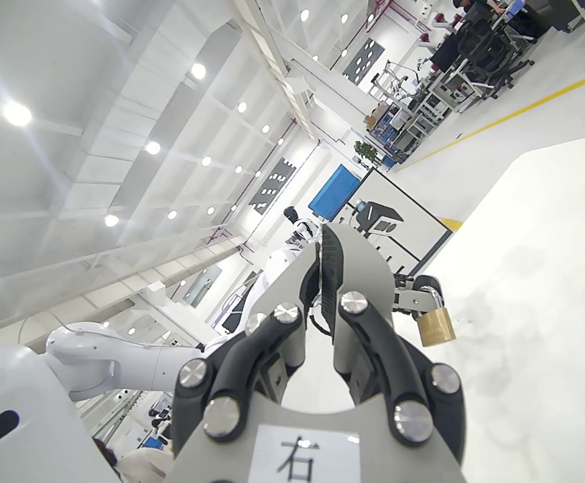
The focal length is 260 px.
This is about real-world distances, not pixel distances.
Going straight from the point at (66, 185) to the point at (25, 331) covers 2.05 m.
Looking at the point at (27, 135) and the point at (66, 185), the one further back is the point at (66, 185).
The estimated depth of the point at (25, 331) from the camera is 3.27 m.
